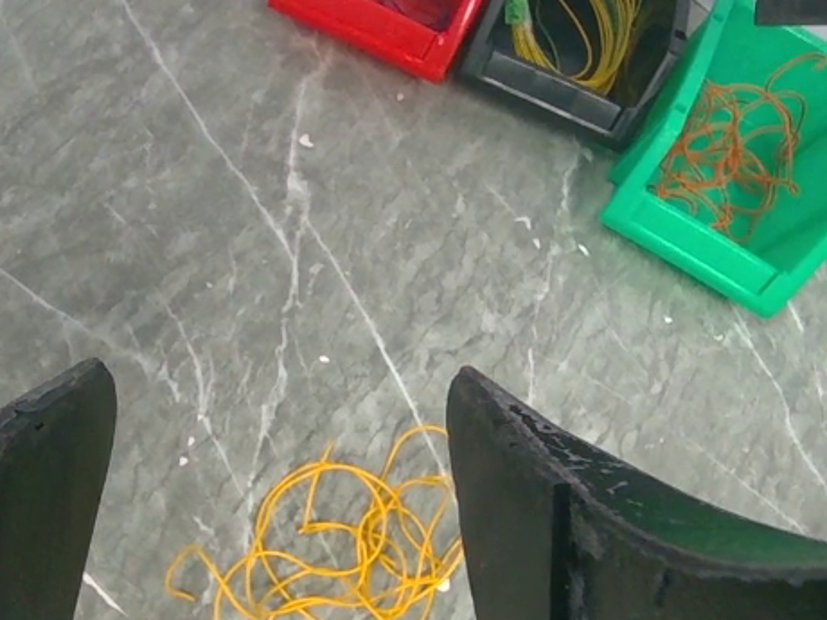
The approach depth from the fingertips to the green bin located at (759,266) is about 0.22 m.
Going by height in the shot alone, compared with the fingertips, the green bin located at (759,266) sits higher.
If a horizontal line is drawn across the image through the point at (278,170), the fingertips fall below it.
